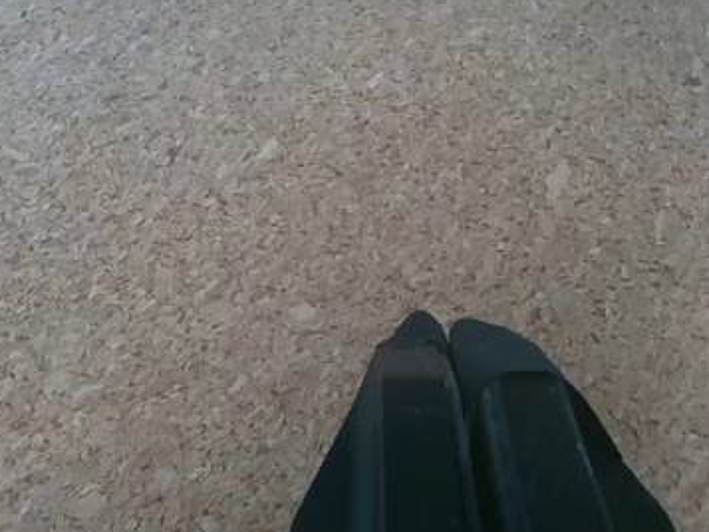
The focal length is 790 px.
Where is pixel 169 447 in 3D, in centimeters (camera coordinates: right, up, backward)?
(-2.4, -2.4, -10.3)

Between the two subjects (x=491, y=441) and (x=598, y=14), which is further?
(x=598, y=14)

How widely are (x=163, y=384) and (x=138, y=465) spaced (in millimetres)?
12

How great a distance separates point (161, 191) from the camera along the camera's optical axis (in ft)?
0.44

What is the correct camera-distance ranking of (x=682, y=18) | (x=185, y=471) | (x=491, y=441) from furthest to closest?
(x=682, y=18) → (x=185, y=471) → (x=491, y=441)

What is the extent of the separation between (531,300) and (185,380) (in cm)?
5.0

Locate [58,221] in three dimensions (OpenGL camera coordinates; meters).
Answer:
(-0.049, 0.007, -0.132)

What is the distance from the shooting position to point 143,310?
0.387 feet

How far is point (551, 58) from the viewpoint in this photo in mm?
146

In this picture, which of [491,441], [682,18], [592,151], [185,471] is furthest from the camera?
[682,18]

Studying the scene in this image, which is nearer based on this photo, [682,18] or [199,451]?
[199,451]

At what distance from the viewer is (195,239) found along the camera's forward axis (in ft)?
0.41

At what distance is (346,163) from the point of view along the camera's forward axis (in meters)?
0.13

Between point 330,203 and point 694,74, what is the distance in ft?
0.23

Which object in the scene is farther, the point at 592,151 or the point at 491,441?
the point at 592,151

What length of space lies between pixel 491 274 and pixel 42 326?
6.7 centimetres

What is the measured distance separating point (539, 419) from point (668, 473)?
32 millimetres

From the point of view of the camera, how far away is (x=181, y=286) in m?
0.12

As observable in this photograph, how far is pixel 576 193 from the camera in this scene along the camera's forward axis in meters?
0.12

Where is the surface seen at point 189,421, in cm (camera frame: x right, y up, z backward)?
(-2.2, -2.1, -10.5)

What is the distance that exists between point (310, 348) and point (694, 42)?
9.4cm

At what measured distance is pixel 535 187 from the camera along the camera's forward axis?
12.6 centimetres

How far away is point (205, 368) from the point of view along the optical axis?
0.11m
